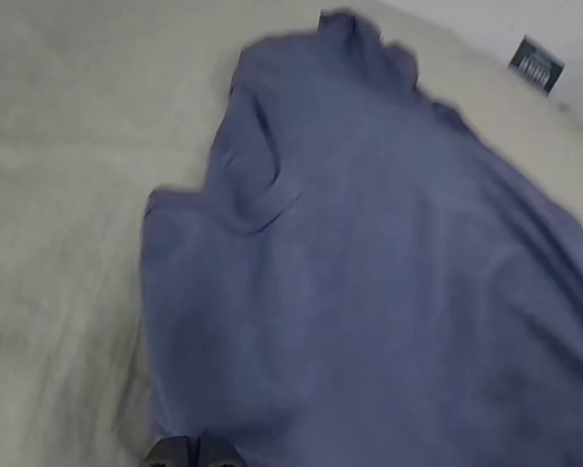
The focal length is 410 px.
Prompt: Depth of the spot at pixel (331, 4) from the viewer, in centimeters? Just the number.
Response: 69.5

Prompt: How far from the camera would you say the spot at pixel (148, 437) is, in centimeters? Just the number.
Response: 15.6

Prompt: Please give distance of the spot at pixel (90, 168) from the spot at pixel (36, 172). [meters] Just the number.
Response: 0.034

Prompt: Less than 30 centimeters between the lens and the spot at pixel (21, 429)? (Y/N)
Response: Y

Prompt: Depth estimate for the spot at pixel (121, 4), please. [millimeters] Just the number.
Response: 401

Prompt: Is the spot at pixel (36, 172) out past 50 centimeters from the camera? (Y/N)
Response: N

